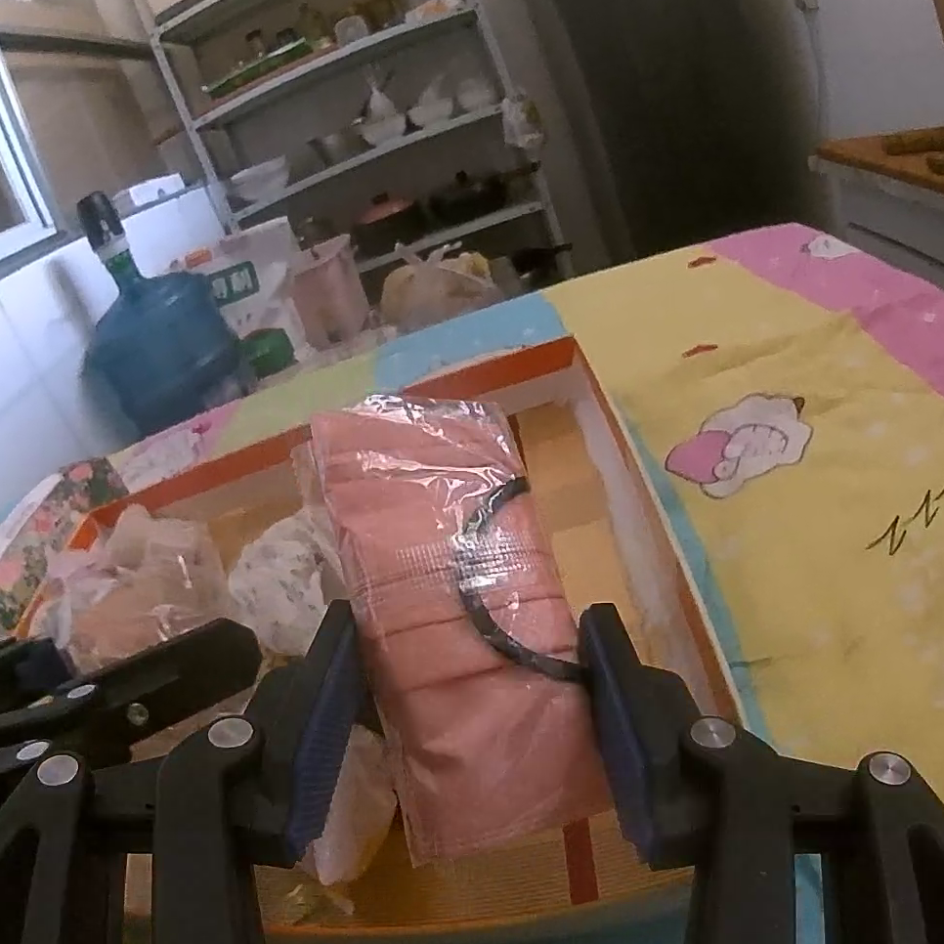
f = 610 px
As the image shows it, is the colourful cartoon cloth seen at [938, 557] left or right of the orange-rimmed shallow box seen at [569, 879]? right
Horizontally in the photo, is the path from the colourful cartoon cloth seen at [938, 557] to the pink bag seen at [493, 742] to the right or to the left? left
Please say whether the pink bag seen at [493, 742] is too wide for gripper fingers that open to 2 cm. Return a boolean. true
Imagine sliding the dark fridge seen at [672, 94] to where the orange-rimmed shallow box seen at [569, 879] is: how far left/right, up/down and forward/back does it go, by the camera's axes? left: 53.6 cm, down: 114.4 cm, back: 131.8 cm
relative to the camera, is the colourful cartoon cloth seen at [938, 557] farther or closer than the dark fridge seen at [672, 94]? closer
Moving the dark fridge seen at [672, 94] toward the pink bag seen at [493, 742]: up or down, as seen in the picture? down
